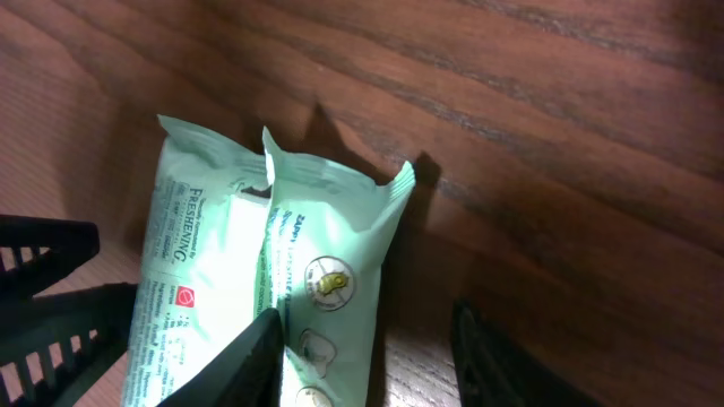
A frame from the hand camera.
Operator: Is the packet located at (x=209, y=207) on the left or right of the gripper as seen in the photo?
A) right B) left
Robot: B
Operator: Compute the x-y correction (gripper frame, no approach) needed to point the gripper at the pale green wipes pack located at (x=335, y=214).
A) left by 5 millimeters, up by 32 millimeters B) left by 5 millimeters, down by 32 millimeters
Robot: A
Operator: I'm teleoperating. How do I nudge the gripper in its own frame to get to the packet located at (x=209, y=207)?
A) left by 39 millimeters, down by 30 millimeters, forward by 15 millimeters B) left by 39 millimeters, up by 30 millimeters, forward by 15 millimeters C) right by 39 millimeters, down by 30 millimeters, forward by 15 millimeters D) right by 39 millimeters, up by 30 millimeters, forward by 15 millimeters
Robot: B
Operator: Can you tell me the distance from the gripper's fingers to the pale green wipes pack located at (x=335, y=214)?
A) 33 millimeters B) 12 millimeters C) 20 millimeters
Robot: A
